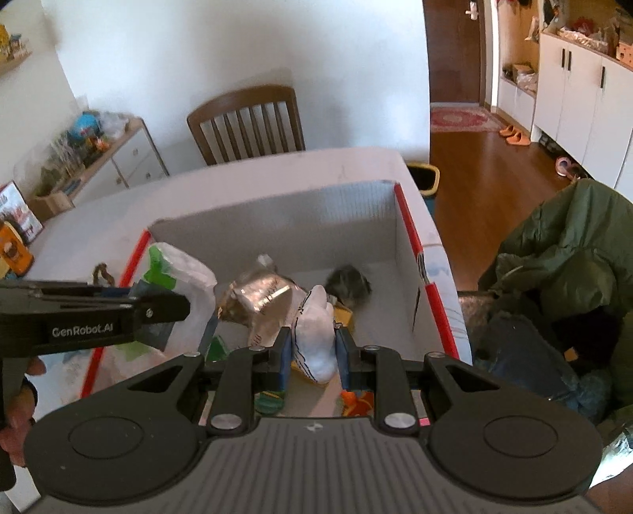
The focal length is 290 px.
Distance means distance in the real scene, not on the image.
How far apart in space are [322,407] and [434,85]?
9.565 ft

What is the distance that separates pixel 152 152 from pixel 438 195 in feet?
5.06

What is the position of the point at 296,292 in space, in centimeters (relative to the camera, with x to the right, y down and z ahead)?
(-1.6, 2.7, 27.5)

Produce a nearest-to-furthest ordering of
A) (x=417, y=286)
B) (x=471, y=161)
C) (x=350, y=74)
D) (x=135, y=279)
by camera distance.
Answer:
(x=417, y=286), (x=135, y=279), (x=350, y=74), (x=471, y=161)

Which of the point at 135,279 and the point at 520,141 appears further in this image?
the point at 520,141

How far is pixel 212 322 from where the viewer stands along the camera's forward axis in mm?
217

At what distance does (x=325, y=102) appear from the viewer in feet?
3.63

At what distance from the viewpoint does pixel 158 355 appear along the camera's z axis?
0.573 feet

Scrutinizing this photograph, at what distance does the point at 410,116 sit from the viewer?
1127mm

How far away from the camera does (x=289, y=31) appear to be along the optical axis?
869 millimetres

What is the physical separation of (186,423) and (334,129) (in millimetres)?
1308

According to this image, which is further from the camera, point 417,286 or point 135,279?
point 135,279

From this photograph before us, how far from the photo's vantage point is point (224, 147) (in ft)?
3.78

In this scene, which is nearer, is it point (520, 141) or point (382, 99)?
point (382, 99)

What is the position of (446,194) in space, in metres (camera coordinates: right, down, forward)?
(0.766, -0.401, 1.550)

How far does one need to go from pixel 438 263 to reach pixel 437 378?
10.90 inches

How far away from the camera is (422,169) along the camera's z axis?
1214mm

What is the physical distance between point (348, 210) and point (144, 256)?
226 millimetres

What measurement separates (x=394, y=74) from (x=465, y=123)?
1523 millimetres

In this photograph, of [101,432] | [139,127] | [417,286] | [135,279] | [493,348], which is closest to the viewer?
[101,432]

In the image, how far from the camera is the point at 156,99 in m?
1.05

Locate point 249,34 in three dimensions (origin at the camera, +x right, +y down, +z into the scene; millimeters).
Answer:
(-249, -891, 872)

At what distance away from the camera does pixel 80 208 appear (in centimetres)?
68.9
